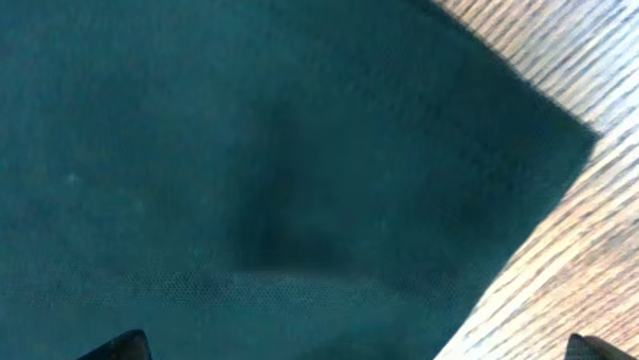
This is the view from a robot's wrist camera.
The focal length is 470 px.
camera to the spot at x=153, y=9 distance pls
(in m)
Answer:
around 0.104 m
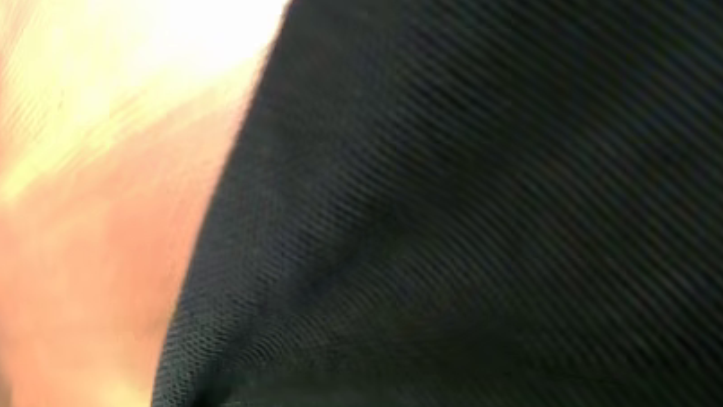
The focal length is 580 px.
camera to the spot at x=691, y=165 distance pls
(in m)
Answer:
around 0.088 m
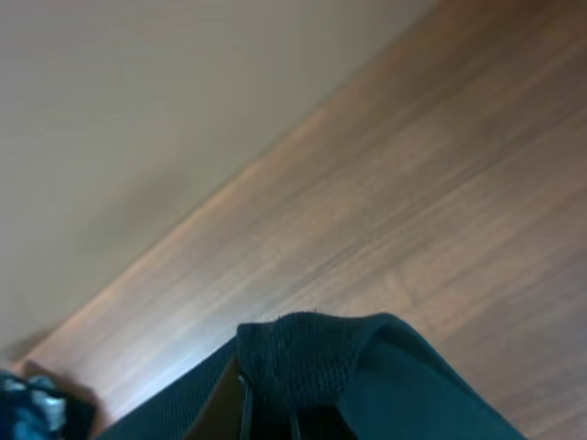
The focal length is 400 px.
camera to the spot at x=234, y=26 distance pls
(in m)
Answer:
around 0.456 m
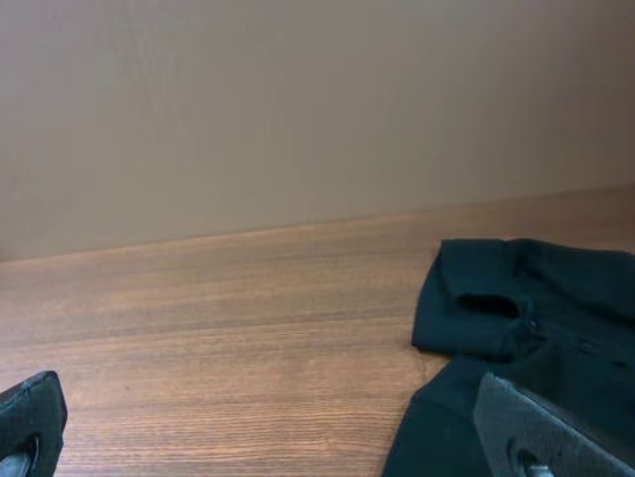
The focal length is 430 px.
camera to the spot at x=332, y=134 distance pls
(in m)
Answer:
around 0.573 m
